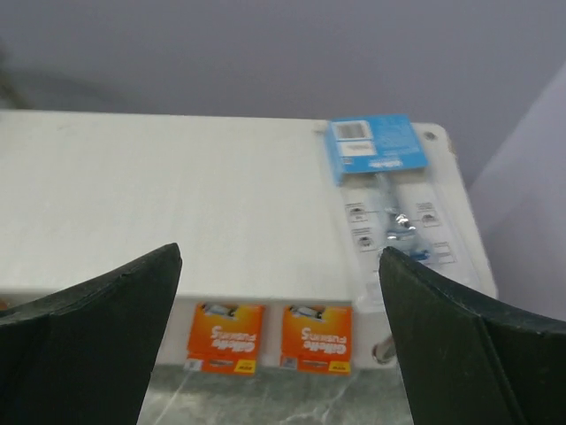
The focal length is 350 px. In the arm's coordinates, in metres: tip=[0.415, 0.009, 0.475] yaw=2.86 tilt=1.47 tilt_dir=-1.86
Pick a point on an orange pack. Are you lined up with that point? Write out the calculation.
Orange pack: pixel (317, 331)
Going straight down, the gripper lands at: (284, 393)
Error right in the image: about 0.047 m
Error up in the image: about 0.071 m
Image right, in the arm's axes = (cos(yaw), sin(yaw)) = (cos(2.86), sin(2.86)) = (-0.961, 0.278)
Image up, in the arm's axes = (-sin(yaw), cos(yaw)) = (-0.278, -0.961)
Move = error right * image right + error up * image up = 0.047 * (-0.961, 0.278) + 0.071 * (-0.278, -0.961) = (-0.065, -0.055) m
New position = tip + move = (0.415, 0.009) + (-0.065, -0.055) = (0.350, -0.046) m
Distance to move = sqrt((-0.065)^2 + (-0.055)^2) = 0.085 m
Lined up (within 0.02 m)? 0.085 >= 0.02, so no
